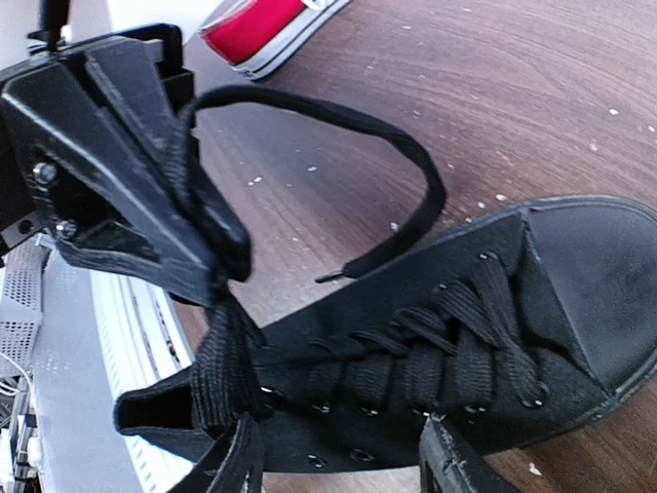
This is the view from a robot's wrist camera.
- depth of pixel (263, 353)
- approx. 4.4 inches
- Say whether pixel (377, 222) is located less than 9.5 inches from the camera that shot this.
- yes
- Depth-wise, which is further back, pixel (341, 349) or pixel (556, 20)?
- pixel (556, 20)
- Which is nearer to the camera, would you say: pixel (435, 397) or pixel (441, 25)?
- pixel (435, 397)
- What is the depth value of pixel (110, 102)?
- approx. 2.8 inches
